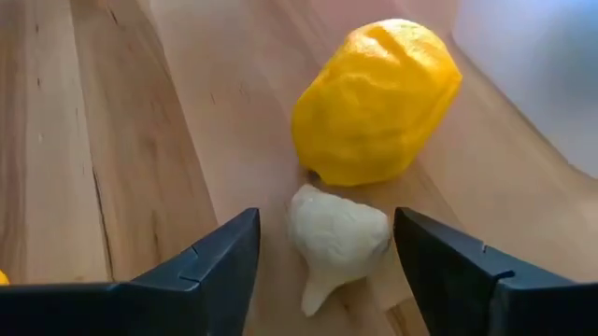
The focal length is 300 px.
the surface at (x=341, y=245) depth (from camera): 0.092 m.
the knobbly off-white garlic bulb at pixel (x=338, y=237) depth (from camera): 0.092 m.
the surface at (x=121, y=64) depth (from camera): 0.159 m.
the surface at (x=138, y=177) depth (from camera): 0.129 m.
